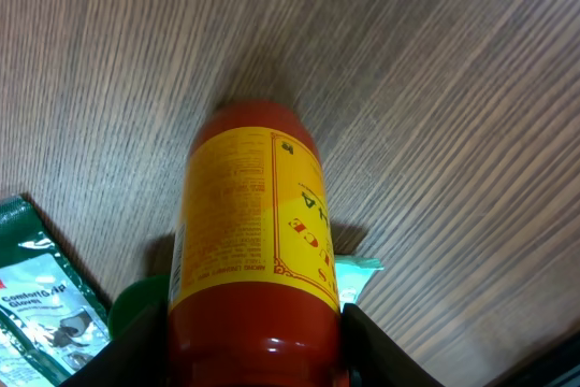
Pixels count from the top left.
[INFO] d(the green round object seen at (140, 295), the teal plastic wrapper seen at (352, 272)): 12.9 cm
